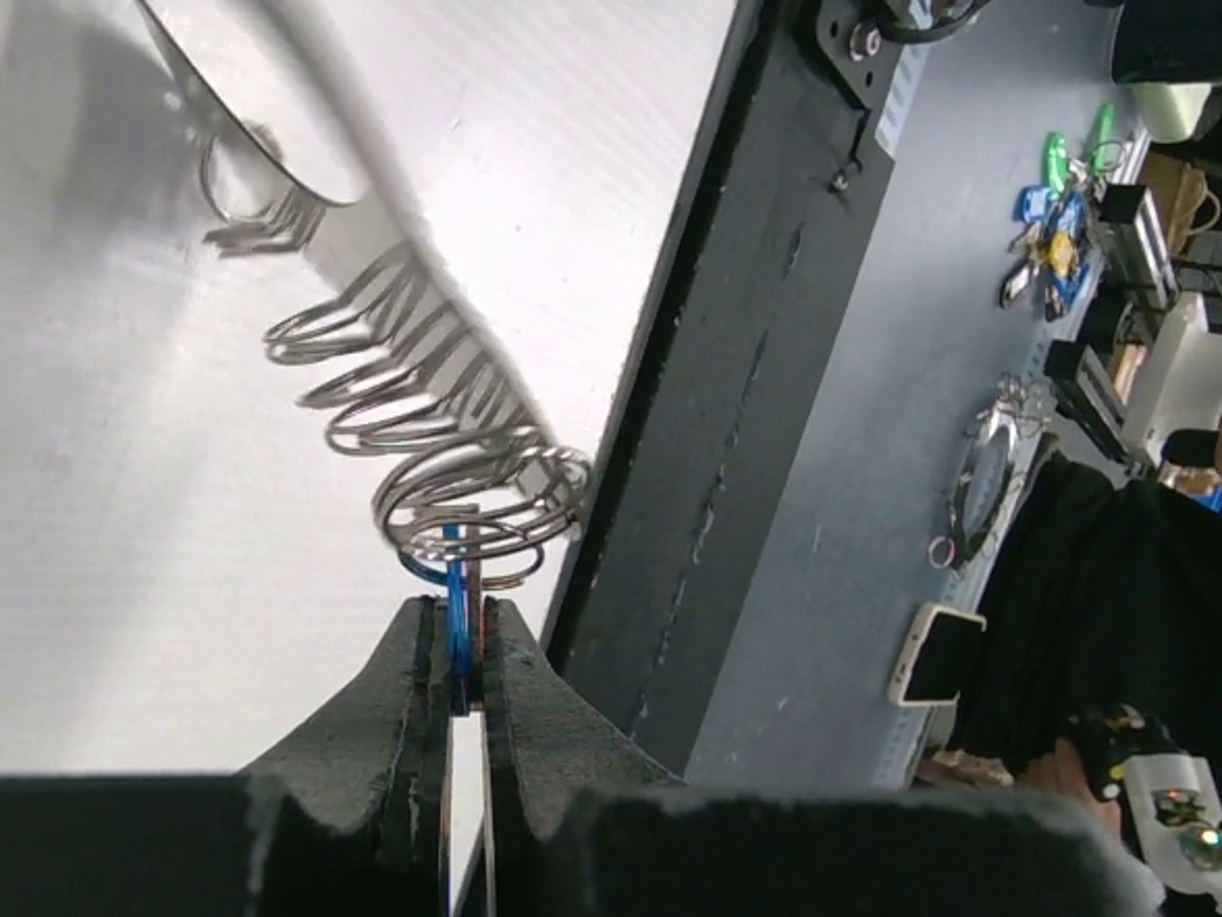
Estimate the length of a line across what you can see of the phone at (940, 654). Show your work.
Actual size ≈ 8.0 cm
Endpoints: (920, 705), (959, 609)
Size in pixels = √((959 − 920)² + (705 − 609)²) = 104 px
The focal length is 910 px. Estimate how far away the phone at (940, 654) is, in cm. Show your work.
Depth = focal length × actual size / size in pixels = 910 × 8.0 / 104 = 70.0 cm
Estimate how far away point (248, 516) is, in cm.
23.7
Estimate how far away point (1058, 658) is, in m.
0.972
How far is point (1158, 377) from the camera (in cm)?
88.3
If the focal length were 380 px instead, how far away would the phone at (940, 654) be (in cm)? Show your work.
Depth = focal length × actual size / size in pixels = 380 × 8.0 / 104 = 29.2 cm
